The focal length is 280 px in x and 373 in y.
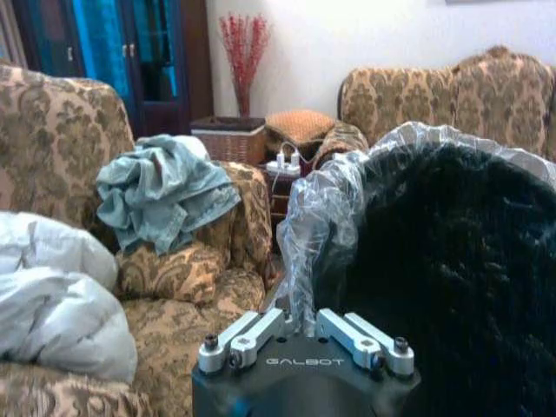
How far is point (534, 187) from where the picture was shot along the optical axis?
0.203 meters

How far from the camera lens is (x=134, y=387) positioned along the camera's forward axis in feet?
2.211

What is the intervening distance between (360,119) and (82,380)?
1909 millimetres

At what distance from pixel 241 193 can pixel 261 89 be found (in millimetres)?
1513

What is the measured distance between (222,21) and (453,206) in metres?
2.242

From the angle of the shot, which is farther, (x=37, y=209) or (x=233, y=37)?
(x=233, y=37)

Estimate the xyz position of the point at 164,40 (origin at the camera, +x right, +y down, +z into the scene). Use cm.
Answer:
(-87.4, -95.5, 212.0)

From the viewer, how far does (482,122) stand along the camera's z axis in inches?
72.56

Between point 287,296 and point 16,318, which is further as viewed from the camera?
point 16,318

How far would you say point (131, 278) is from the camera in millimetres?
937

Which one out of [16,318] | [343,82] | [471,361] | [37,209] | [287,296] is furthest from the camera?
[343,82]

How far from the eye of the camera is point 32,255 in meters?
0.606

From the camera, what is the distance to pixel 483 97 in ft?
6.012

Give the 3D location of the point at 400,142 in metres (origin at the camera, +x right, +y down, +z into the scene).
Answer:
(0.095, -0.040, 0.225)

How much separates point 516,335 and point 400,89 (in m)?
1.950

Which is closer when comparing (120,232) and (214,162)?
(120,232)

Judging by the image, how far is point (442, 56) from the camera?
207.5 cm

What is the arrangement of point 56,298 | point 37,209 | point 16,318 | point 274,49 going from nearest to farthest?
point 16,318, point 56,298, point 37,209, point 274,49

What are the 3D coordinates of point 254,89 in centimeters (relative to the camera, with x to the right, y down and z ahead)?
(-22.4, -77.8, 244.5)

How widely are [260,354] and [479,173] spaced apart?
207 millimetres

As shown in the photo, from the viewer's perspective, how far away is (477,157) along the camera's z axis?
0.224m

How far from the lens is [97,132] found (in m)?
1.104

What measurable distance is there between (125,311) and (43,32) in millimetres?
2457
